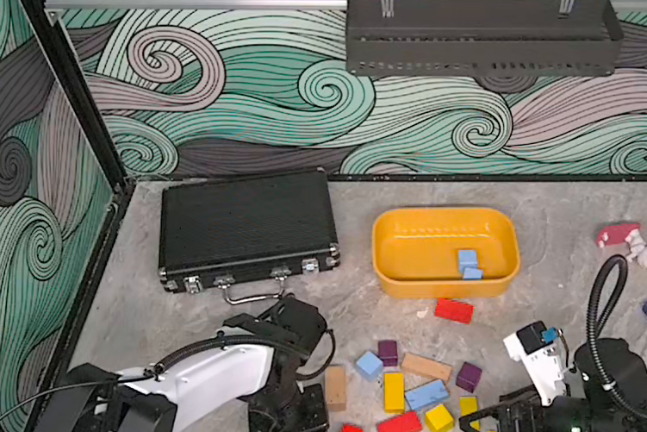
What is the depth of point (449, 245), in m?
1.117
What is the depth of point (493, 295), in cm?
105.7
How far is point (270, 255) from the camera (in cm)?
103.2
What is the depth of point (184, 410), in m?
0.518
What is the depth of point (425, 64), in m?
1.059
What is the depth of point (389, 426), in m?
0.910
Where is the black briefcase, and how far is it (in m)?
(197, 230), 1.068 m
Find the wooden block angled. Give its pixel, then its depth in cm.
(411, 362), 97.6 cm
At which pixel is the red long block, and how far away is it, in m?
(406, 424), 0.911 m
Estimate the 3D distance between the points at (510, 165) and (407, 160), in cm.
20.6
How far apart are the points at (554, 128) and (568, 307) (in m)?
0.354
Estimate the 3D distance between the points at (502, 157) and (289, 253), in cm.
47.6
